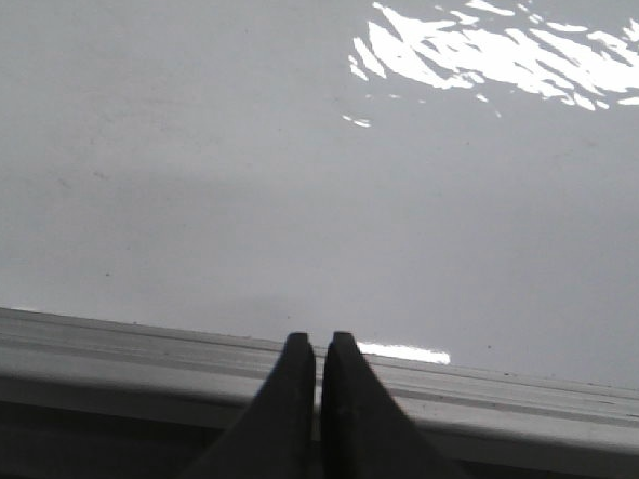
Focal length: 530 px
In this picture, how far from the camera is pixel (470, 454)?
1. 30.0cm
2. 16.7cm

2. 16.7cm

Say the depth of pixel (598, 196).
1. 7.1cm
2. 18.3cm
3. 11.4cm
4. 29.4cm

2. 18.3cm

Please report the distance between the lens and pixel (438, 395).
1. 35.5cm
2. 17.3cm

2. 17.3cm

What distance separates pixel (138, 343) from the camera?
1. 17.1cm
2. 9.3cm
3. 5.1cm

1. 17.1cm

